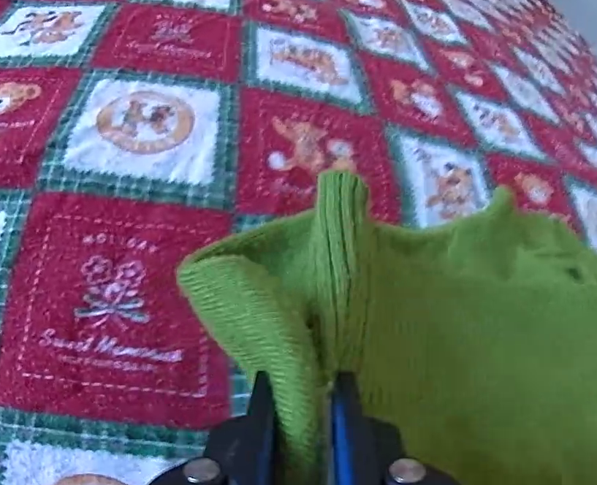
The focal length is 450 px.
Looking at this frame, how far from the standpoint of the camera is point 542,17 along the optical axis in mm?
836

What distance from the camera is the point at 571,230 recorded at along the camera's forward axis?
0.307 m

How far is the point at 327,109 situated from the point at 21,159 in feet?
0.587

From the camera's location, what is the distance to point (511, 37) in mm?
569

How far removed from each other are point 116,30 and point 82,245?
17.4 cm

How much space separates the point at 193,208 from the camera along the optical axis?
193mm

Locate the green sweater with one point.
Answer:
(522,357)

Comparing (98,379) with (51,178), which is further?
(51,178)

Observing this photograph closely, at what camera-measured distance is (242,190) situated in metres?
0.209

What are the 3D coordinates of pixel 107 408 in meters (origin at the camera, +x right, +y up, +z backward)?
(-0.065, -0.056, -0.135)

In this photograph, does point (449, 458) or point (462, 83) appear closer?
point (449, 458)

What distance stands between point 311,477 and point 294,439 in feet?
0.034

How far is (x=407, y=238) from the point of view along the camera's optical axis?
211 mm

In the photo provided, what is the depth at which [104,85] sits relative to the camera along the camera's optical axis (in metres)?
0.223

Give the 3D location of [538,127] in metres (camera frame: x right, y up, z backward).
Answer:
(0.243, 0.120, -0.399)

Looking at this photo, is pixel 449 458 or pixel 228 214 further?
pixel 228 214

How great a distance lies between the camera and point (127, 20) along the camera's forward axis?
26.9cm

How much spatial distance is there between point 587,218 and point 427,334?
0.257 m
